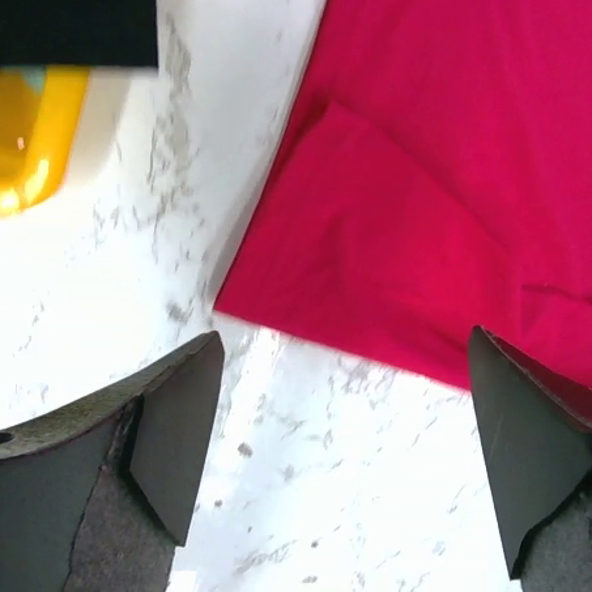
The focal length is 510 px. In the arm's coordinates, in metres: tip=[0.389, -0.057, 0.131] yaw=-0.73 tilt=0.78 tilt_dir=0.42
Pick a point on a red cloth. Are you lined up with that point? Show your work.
Red cloth: pixel (519, 153)
Where the gripper would land if lowered vertically: (255, 277)
Offset right in the picture ~ 0.158 m
Offset up in the picture ~ 0.063 m
Picture right, in the arm's axes = (cos(yaw), sin(yaw)) = (cos(-0.73), sin(-0.73)) = (0.745, -0.667)
Picture up, in the arm's axes = (-sin(yaw), cos(yaw)) = (0.667, 0.745)
Move = offset right * picture right + offset up * picture up = 0.158 * (0.745, -0.667) + 0.063 * (0.667, 0.745) = (0.160, -0.058) m
Target = tip + move = (0.389, -0.057) + (0.160, -0.058) = (0.549, -0.115) m
Length of the move = sqrt(0.160**2 + (-0.058)**2) = 0.170 m
Lined up (within 0.02 m)? 0.170 >= 0.02, so no
